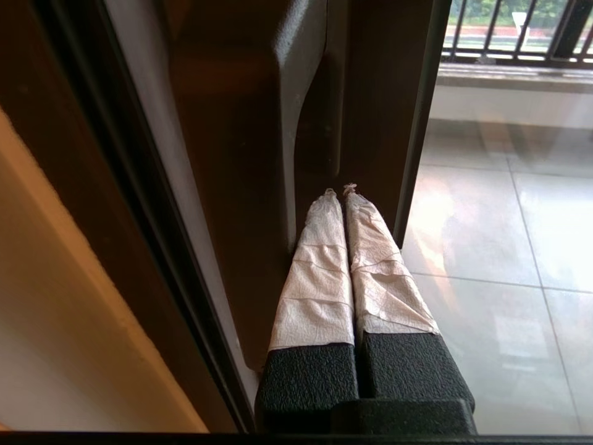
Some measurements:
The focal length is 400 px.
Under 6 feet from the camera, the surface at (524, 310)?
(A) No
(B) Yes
B
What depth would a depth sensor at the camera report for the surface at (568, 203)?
5 feet
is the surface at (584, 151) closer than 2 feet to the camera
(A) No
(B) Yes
A
